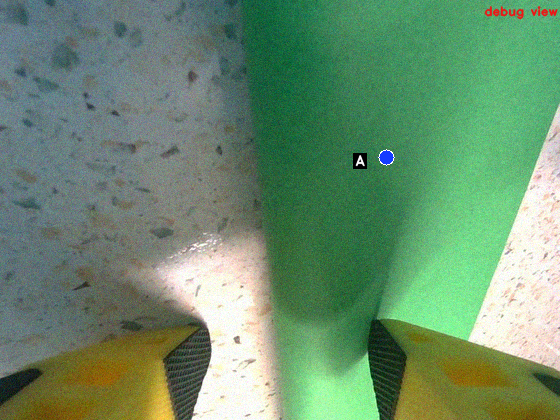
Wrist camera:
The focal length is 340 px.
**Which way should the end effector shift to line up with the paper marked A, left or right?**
right

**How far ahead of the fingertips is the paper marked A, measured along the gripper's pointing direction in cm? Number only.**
0.7

